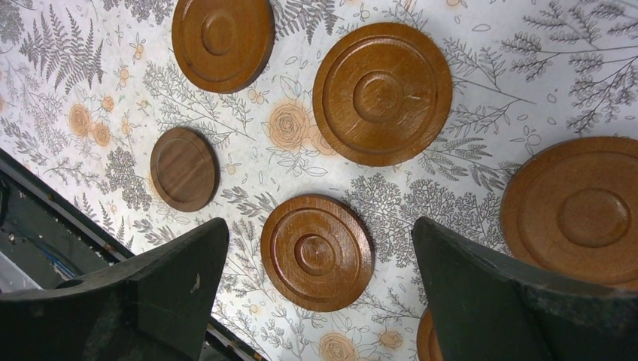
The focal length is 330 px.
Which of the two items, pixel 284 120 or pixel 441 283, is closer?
pixel 441 283

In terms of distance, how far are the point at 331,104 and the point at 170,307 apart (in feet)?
0.692

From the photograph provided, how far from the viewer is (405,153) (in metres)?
0.254

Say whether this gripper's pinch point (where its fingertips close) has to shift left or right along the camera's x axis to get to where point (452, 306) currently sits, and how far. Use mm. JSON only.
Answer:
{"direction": "right", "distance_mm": 44}

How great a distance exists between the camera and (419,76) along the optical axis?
24.2cm

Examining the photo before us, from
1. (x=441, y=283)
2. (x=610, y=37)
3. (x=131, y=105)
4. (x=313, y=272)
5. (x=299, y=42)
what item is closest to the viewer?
(x=441, y=283)

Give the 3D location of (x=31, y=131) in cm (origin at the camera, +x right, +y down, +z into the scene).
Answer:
(-39.6, -7.1, 43.9)

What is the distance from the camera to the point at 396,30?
242 mm

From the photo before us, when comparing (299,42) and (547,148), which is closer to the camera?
(547,148)

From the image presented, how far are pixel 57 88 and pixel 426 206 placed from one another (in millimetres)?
465

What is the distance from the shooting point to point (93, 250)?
42.7cm

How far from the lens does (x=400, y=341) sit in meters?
0.289

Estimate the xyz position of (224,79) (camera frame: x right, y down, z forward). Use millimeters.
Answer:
(-91, -98, 303)

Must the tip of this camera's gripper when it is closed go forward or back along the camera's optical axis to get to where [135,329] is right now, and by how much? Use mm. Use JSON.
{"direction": "back", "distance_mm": 73}

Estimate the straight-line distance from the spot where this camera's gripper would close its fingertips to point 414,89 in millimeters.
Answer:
149

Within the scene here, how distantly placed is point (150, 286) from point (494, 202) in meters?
0.238

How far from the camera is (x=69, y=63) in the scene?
1.288ft

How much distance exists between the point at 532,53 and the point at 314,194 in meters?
0.196

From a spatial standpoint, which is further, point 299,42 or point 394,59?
point 299,42

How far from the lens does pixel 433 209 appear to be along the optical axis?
261 millimetres

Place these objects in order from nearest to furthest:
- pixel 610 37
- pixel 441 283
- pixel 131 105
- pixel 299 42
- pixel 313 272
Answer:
1. pixel 441 283
2. pixel 610 37
3. pixel 299 42
4. pixel 313 272
5. pixel 131 105

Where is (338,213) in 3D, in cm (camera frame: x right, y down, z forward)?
(1.4, 2.6, 28.1)

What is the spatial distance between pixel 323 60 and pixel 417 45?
7.4 cm

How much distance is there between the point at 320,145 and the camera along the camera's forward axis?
28.9 centimetres

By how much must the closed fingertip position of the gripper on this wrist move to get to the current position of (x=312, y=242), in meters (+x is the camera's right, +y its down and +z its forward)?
(-0.008, 0.035, 0.150)

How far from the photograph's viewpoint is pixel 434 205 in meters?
0.261

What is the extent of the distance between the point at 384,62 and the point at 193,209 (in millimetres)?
240
